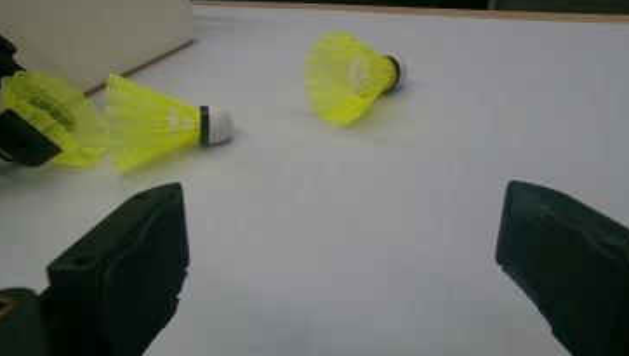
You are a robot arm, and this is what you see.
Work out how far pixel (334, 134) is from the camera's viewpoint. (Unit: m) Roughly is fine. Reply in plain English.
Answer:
The camera is separated from pixel (334, 134) by 0.27 m.
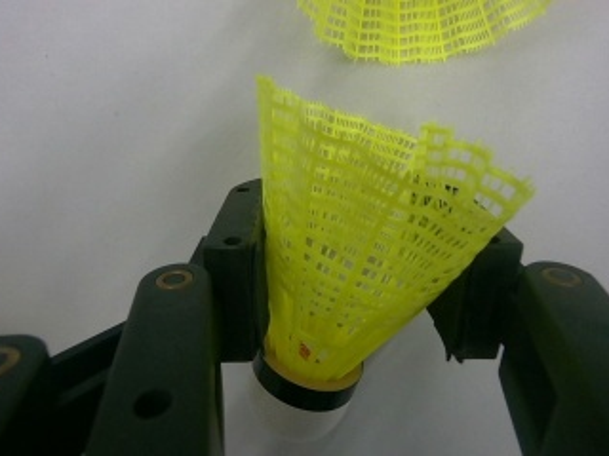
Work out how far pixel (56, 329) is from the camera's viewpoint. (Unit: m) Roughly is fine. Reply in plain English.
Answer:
The camera is separated from pixel (56, 329) by 0.12 m.
